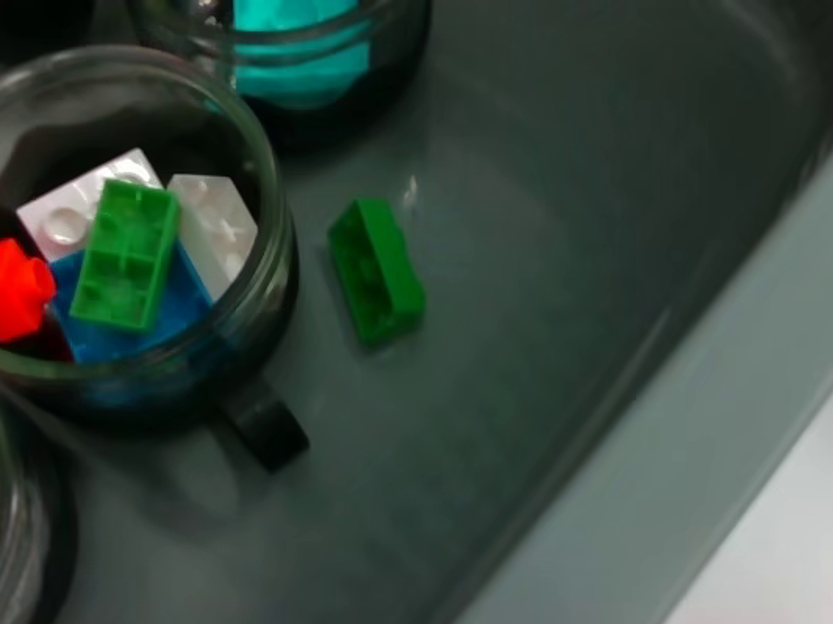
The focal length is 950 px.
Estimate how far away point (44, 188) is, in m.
0.222
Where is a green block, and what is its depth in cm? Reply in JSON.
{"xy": [375, 268], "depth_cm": 22.6}
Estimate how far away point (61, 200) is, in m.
0.219
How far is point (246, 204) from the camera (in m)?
0.223
